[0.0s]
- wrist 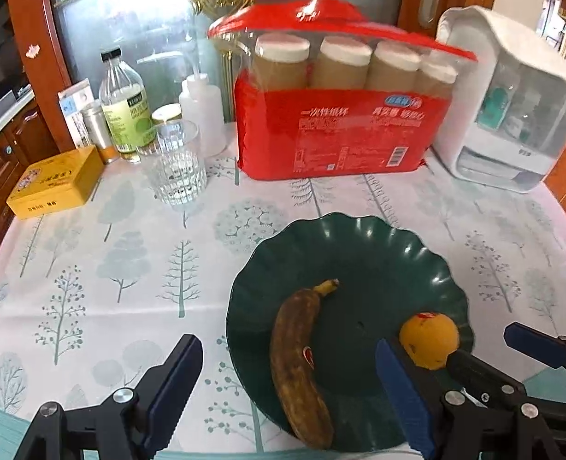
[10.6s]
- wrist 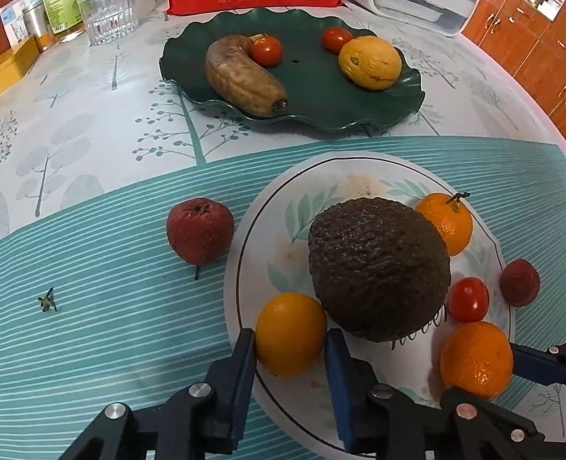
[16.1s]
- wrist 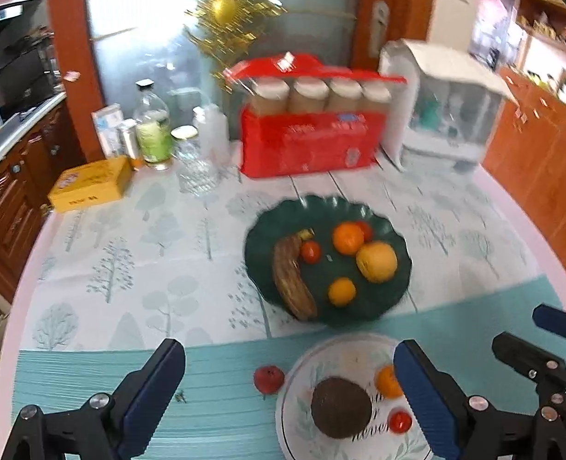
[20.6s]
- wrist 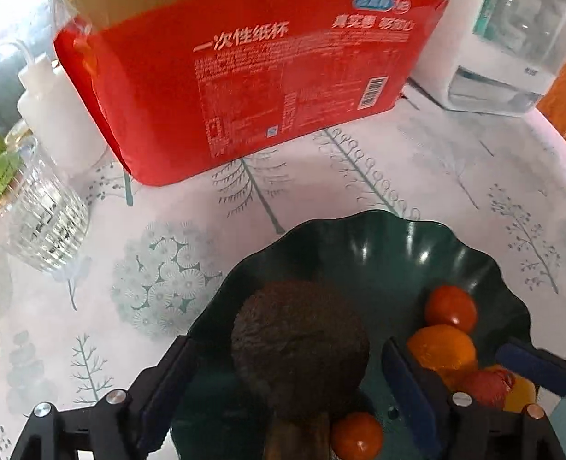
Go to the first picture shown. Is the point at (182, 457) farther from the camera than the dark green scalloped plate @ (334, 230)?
No.
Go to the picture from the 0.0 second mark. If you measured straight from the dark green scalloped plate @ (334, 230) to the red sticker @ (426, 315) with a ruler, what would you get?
13.5 cm.
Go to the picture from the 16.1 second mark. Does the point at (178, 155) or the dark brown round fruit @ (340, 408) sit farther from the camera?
The point at (178, 155).
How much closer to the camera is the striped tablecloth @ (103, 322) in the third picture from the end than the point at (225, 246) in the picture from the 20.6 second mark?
7.0 cm.
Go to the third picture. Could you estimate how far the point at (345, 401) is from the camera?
22.5 cm.
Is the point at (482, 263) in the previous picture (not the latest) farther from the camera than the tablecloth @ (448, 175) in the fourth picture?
Yes.
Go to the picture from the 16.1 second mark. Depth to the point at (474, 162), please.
56.4 cm.
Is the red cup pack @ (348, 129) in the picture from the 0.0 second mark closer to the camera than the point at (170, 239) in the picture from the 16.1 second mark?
Yes.
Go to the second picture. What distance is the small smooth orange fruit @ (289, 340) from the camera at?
10.4 cm.
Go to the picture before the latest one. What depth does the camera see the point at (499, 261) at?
42.8 cm.
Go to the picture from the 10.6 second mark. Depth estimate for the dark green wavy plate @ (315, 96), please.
21.5 cm.
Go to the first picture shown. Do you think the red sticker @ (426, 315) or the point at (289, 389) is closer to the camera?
The point at (289, 389).
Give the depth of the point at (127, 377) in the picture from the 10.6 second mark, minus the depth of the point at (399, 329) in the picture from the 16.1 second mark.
-22.4 cm.
